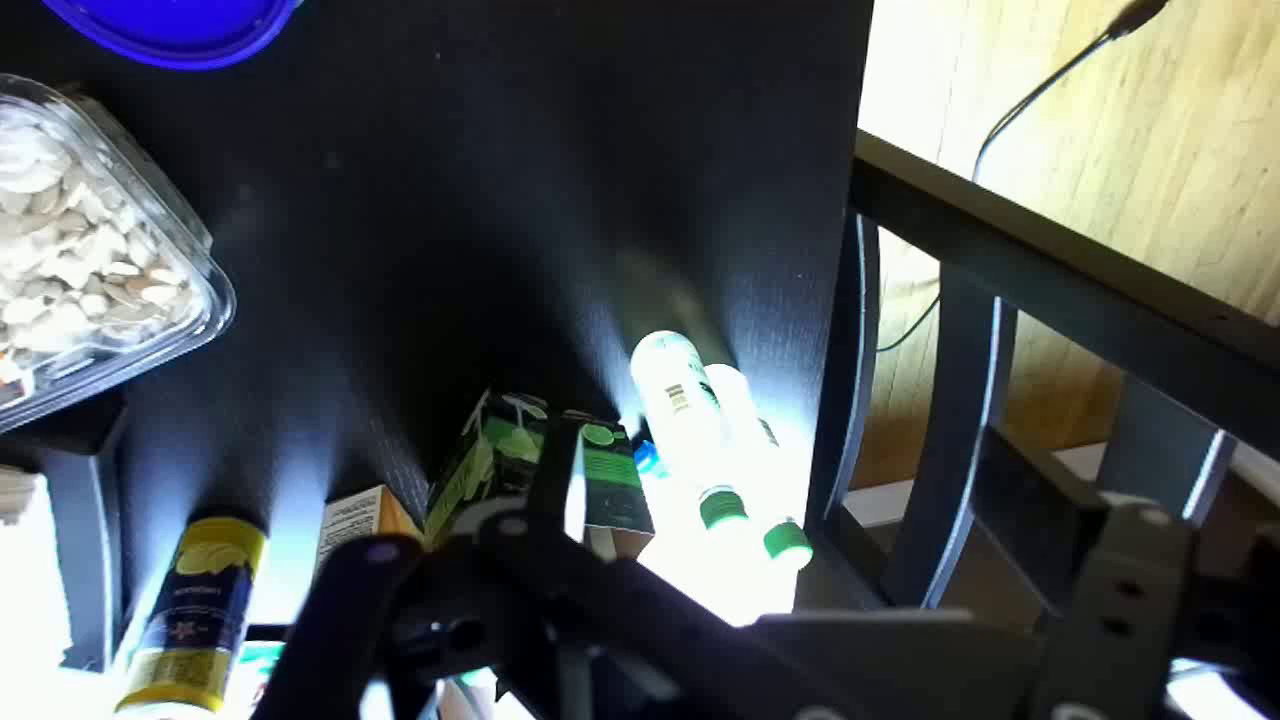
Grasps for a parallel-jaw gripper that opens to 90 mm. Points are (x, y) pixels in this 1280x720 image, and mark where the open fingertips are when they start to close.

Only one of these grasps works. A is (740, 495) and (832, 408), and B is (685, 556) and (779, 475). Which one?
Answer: B

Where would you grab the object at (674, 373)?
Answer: [[683, 550], [817, 492]]

